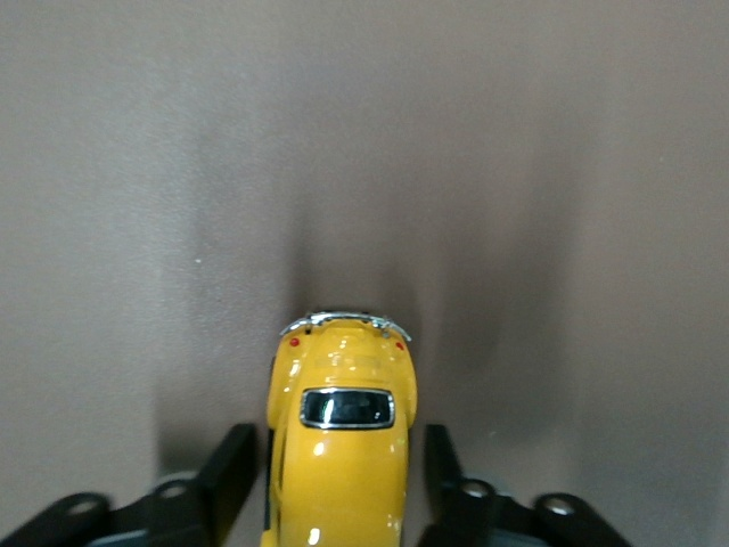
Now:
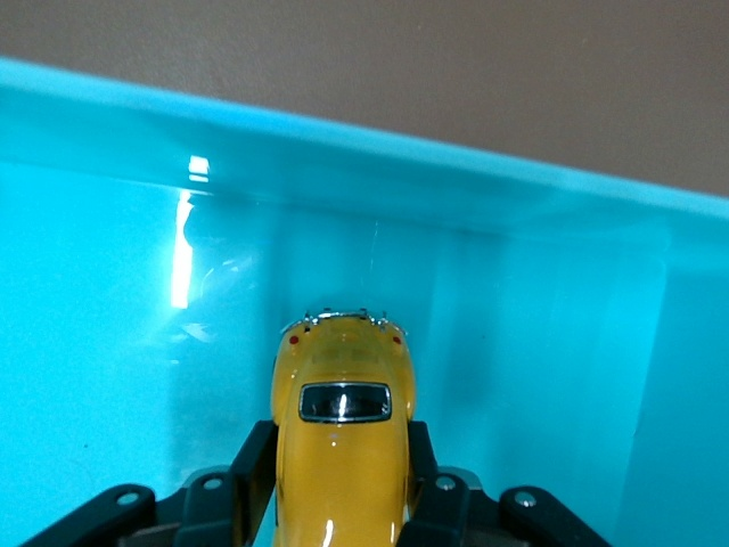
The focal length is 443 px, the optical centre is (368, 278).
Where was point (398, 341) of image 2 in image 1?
moved
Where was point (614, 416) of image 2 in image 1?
out of view
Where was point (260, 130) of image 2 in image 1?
moved
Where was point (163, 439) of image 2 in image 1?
out of view
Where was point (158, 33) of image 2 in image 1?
out of view
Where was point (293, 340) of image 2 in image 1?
moved
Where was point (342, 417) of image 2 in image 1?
moved
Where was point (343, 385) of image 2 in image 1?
moved
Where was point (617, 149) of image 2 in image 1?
out of view
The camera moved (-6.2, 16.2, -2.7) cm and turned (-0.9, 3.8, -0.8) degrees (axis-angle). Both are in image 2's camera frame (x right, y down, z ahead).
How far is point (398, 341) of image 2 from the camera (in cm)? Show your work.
In image 1: it moved, so can't triangulate
Depth ≈ 15.4 cm
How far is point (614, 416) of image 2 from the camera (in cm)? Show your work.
In image 1: out of view, so can't triangulate
Depth ≈ 21.7 cm
